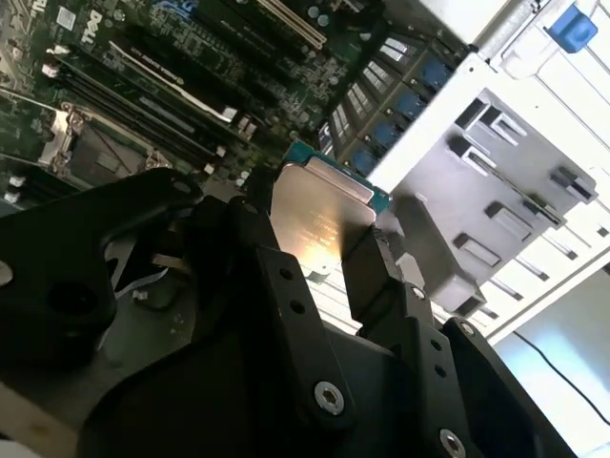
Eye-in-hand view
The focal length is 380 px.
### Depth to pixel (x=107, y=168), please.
About 0.355 m.

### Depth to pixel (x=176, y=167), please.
About 0.357 m.

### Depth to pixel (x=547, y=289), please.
About 0.473 m.

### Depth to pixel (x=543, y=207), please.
About 0.381 m.

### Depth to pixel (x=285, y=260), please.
About 0.091 m.

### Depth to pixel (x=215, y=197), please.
About 0.118 m.

